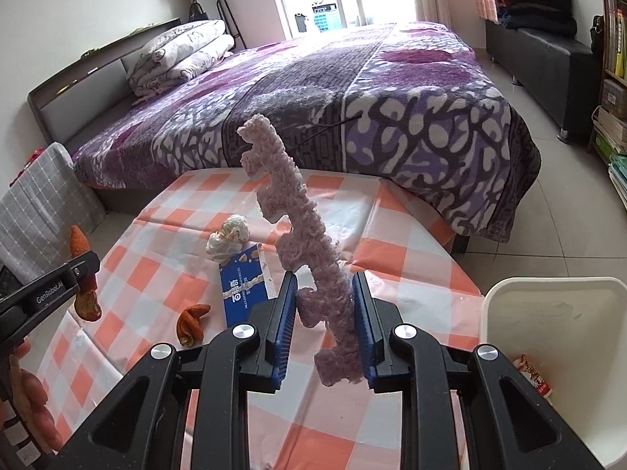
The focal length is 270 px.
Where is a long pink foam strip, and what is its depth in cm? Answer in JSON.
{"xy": [295, 226], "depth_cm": 12.6}
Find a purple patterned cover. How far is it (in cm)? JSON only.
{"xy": [348, 93], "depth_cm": 43.5}
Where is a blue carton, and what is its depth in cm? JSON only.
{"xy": [242, 283], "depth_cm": 27.7}
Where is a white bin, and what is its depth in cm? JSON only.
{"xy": [547, 281], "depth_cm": 20.9}
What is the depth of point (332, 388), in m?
0.199
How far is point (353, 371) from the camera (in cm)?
11.0
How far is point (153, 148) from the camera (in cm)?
61.9
